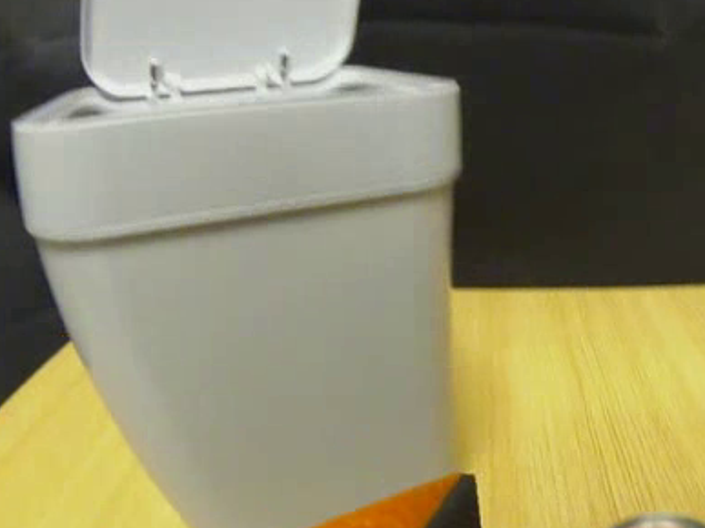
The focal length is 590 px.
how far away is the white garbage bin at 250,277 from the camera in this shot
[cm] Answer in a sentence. It's about 28.4 centimetres away.
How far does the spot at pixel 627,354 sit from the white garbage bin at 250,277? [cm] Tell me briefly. About 43.9 centimetres.
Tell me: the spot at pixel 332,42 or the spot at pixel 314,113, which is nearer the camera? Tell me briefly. Should be the spot at pixel 314,113.
